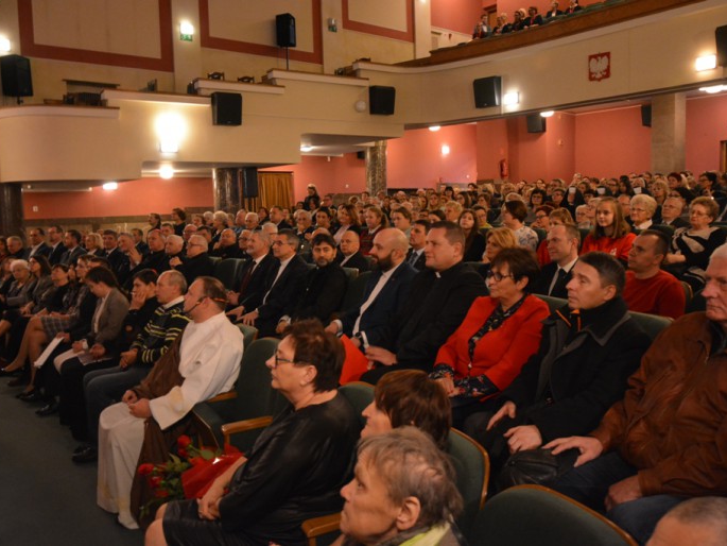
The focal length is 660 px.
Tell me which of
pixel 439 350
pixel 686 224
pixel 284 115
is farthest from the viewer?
pixel 284 115

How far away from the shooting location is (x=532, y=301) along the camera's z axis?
2624 mm

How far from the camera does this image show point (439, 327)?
9.82ft

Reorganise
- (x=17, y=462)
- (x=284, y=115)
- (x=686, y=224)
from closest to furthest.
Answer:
(x=17, y=462) → (x=686, y=224) → (x=284, y=115)

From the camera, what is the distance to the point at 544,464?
1967mm

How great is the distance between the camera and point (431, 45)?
1586 centimetres

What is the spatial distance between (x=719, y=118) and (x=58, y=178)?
1289cm

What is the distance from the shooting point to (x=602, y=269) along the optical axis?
2.27 metres

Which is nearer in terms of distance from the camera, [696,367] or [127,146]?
[696,367]

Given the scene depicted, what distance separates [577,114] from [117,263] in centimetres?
1282

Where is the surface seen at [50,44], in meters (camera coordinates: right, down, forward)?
(-4.87, -3.56, 10.28)

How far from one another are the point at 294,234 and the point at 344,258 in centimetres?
67

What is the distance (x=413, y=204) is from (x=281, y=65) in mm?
5938

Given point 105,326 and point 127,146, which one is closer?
point 105,326

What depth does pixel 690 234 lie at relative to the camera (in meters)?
4.19

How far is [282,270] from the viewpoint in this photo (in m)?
4.60

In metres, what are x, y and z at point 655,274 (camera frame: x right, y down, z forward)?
(1.33, 0.01, 3.02)

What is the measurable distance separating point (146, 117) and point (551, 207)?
657cm

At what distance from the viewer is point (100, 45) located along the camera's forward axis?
35.3 ft

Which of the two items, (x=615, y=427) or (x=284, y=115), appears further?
(x=284, y=115)

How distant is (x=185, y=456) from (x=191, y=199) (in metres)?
11.2

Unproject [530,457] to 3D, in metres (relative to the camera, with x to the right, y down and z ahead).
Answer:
(0.50, 0.55, 2.00)

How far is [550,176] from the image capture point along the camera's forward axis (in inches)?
620
